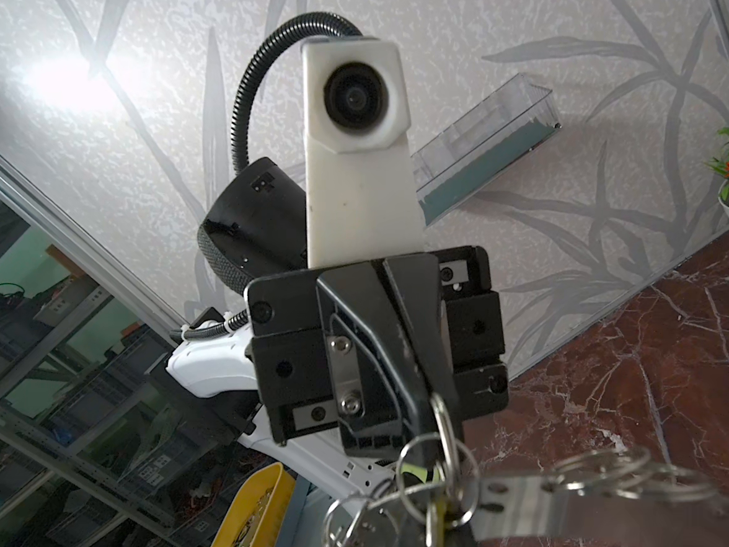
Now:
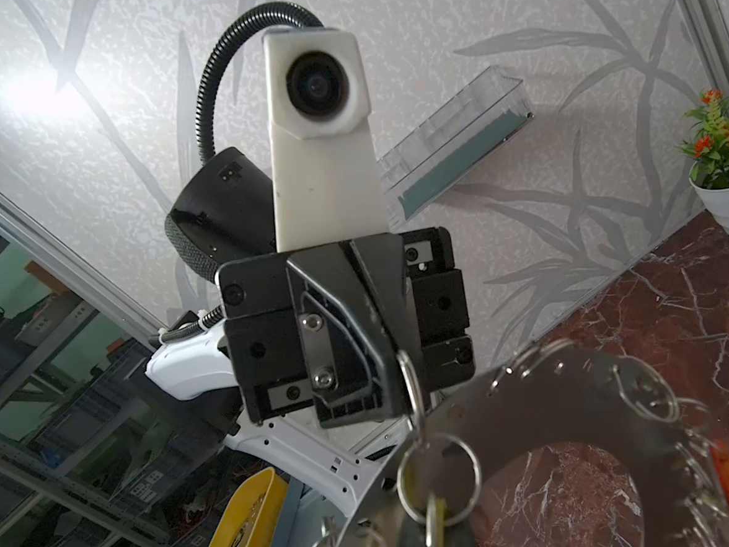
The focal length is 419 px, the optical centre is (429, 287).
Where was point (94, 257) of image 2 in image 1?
[116, 247]
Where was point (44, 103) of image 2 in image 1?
[75, 93]
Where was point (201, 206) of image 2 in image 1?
[233, 217]
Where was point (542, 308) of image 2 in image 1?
[558, 319]
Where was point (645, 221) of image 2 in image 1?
[667, 236]
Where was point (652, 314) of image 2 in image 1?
[673, 333]
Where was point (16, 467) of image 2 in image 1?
[29, 444]
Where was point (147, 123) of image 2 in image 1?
[174, 117]
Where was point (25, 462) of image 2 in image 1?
[38, 439]
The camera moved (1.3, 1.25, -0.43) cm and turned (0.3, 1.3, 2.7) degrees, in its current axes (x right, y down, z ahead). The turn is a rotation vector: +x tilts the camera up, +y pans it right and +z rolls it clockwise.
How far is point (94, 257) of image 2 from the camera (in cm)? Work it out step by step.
In image 1: (116, 247)
Lens distortion: small
With the camera's turn undone = (116, 247) rotated by (-0.3, -1.3, -2.7) degrees = (100, 264)
Disparity in y = 264 − 257 = 7 px, too small to triangulate
Depth ≈ 70.8 cm
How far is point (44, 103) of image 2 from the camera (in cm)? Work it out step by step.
In image 1: (75, 93)
Lens distortion: small, but non-square pixels can throw off triangulation
Depth ≈ 61.4 cm
